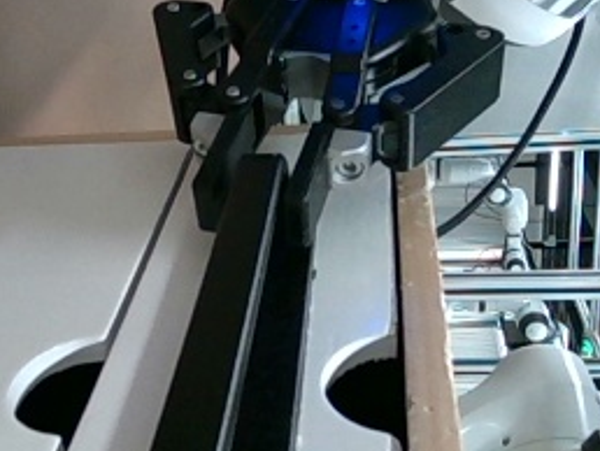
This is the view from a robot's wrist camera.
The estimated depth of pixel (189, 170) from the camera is 35 cm.
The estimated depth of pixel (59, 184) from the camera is 36 cm.
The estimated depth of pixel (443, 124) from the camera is 34 cm.
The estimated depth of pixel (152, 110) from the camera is 75 cm.
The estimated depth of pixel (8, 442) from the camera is 23 cm.
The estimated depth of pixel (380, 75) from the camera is 32 cm.
